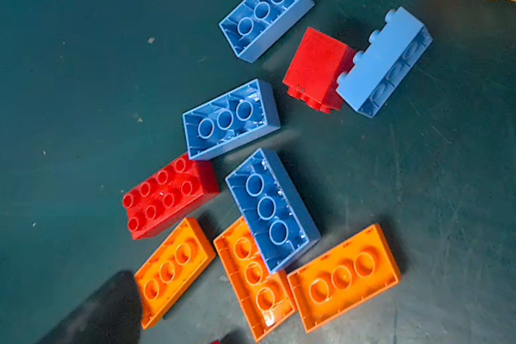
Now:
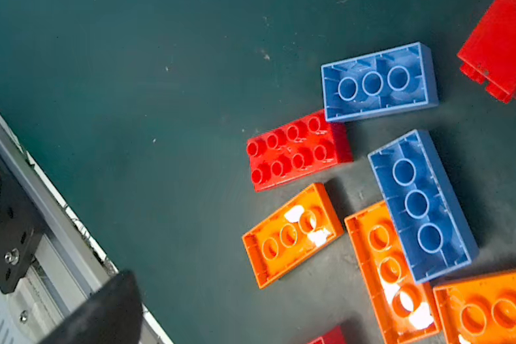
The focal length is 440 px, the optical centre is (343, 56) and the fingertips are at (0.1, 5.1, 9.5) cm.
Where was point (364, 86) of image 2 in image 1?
[219, 124]
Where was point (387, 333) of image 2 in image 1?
[256, 328]
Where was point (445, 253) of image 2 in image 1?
[292, 241]
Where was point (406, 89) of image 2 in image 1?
[251, 118]
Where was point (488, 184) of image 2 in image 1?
[324, 181]
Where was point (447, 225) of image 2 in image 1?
[291, 219]
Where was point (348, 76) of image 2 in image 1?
[205, 118]
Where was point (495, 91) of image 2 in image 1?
[312, 104]
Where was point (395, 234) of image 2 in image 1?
[254, 240]
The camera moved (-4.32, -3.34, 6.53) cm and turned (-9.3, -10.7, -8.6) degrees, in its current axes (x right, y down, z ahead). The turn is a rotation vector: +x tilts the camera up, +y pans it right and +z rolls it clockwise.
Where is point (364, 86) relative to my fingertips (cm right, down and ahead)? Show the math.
Match in image 1: (219, 124)
Lens distortion: small
Corrected for the turn = (219, 124) rotated by (9.3, 10.7, 8.6) degrees = (302, 39)
Shift in x = 302 - 364 = -62 px
Pixels from centre = 302 - 343 = -41 px
Depth = (focal length × move right - pixels from centre × move ahead) / shift = (440 × (-4.32) - (-41) × 6.53) / (-62) = (-1900.8 - (-267.73)) / (-62) = -1633.07 / (-62) = 26.3 cm
Right of the camera = (x - centre x) × depth / focal length = (364 - 343) × 26.3 / 440 = 1.3 cm
Down from the camera = (y - centre y) × depth / focal length = (86 - 56) × 26.3 / 440 = 1.8 cm
Offset = (right, down, depth) - fingertips = (1.3, 1.8, 26.3) - (0.1, 5.1, 9.5) = (1.2, -3.3, 16.8) cm
Would closing now pinch that exact spot? no
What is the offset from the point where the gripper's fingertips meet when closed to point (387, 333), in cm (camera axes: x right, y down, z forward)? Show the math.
Match in image 1: (256, 328)
Lens distortion: small
Corrected for the turn = (256, 328) rotated by (9.3, 10.7, 8.6) degrees = (312, 224)
Shift in y = 224 - 333 = -109 px
Pixels from centre = 224 - 56 = 168 px
Depth = (focal length × move down - pixels from centre × move ahead) / shift = (440 × (-3.34) - 168 × 6.53) / (-109) = (-1469.6 - 1097.04) / (-109) = -2566.64 / (-109) = 23.5 cm
Right of the camera ≈ 2.4 cm
Down from the camera ≈ 13.8 cm
Offset = (right, down, depth) - fingertips = (2.4, 13.8, 23.5) - (0.1, 5.1, 9.5) = (2.3, 8.7, 14.0) cm
Would closing now pinch that exact spot? no
